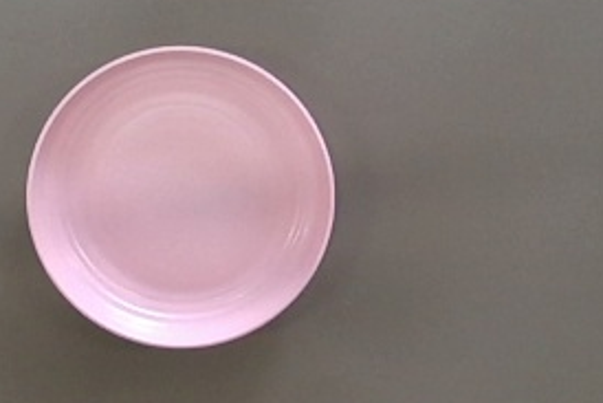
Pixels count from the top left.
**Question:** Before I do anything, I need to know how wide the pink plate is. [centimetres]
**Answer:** About 19.7 centimetres.

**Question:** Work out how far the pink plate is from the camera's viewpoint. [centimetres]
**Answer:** About 56.9 centimetres.

